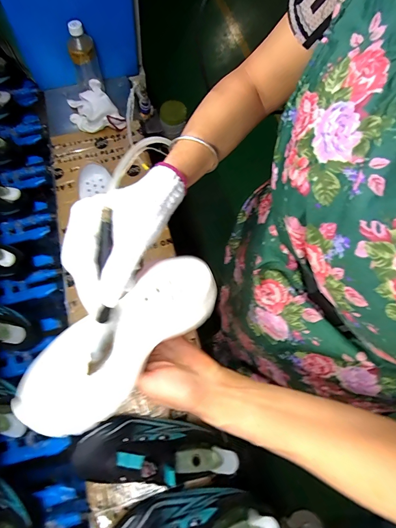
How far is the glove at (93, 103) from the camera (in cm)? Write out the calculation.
Opposite edges: (89, 80), (122, 129)
True size ~ 14.9 cm
Apparent size = sqrt((122 - 89)**2 + (129 - 80)**2) = 59 px
Focal length ~ 310 px
Depth = focal length * true size / apparent size = 310 * 14.9 / 59 = 78.3 cm
